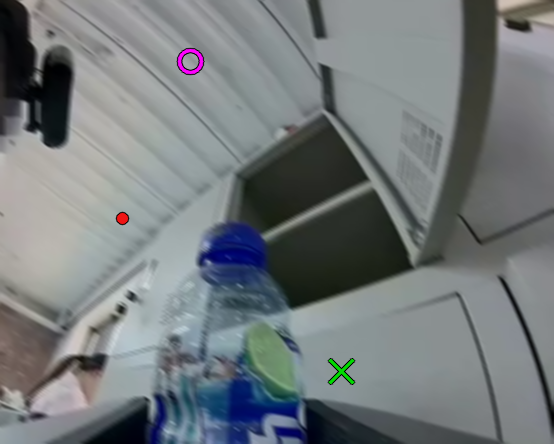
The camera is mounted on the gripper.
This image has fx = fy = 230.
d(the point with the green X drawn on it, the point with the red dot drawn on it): 2.35 m
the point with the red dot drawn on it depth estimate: 1.94 m
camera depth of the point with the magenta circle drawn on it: 1.29 m
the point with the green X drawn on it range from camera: 0.14 m
